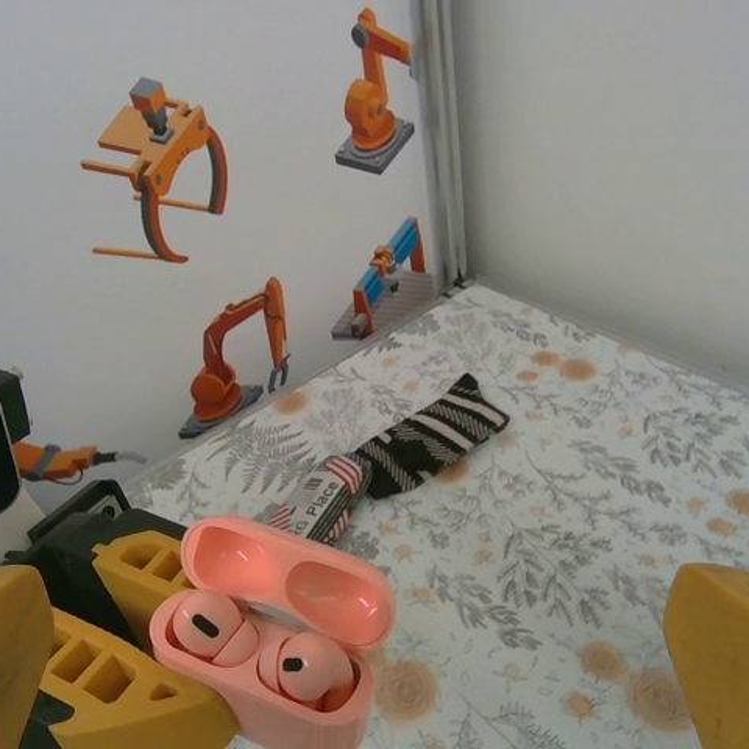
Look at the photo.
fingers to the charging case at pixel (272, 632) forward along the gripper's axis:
4.4 cm
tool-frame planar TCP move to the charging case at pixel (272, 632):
2.2 cm to the left, 5.8 cm down
